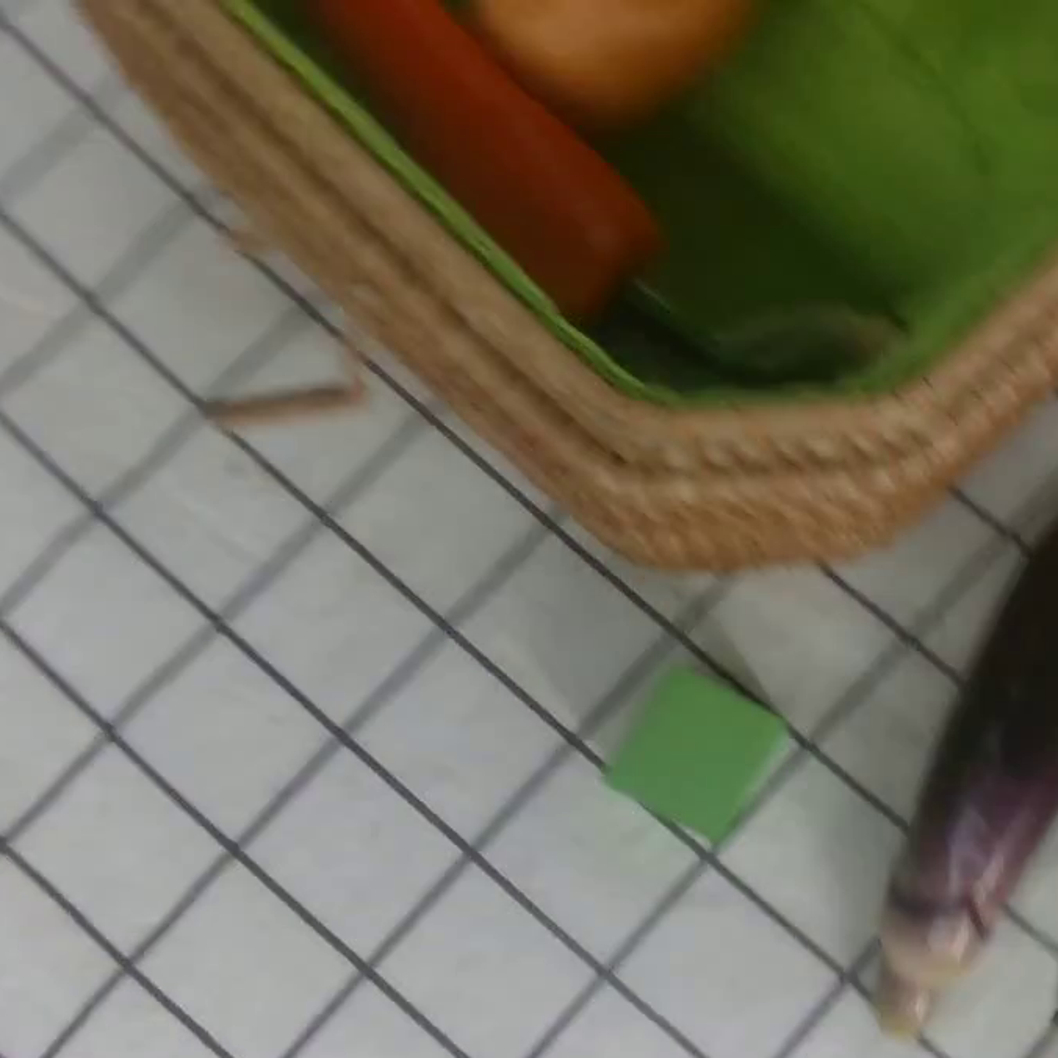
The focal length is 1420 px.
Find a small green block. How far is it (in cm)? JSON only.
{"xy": [687, 764], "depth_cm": 34.1}
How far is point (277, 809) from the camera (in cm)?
38.1
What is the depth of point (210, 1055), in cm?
37.2
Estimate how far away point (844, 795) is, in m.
0.369
